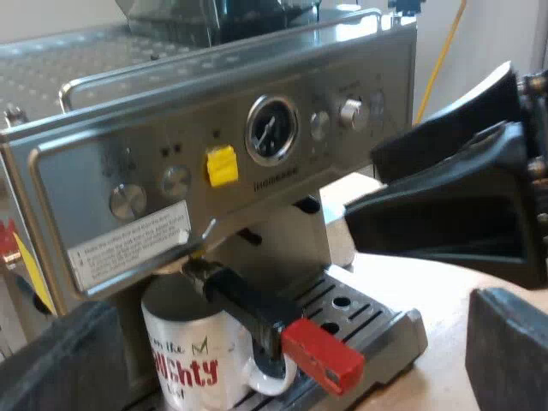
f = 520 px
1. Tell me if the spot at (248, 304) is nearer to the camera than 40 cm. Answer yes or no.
yes
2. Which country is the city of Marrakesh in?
Marrakesh is in Morocco.
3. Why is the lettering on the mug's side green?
The large lettering on the mug is red, not green.
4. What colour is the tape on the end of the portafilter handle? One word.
Red
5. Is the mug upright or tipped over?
The mug is standing upright.
